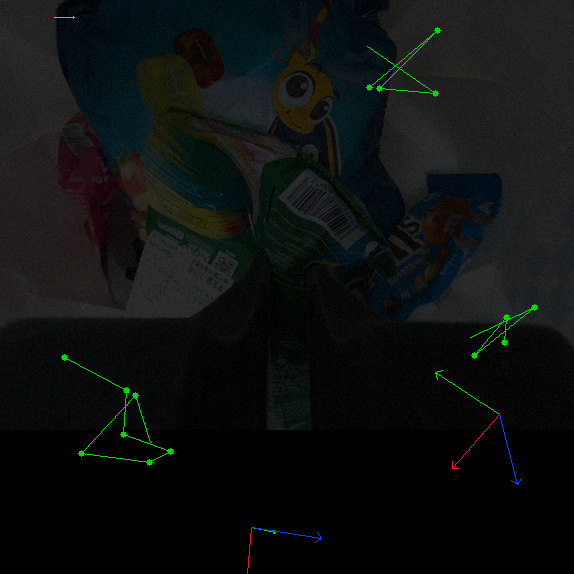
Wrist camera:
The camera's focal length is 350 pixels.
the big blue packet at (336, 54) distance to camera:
169 mm
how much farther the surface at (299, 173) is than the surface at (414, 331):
102 mm
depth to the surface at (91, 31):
164 mm
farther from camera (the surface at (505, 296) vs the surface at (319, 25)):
The surface at (505, 296)
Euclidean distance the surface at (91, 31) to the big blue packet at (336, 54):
117 mm
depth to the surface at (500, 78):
246 mm
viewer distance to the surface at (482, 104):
251 mm
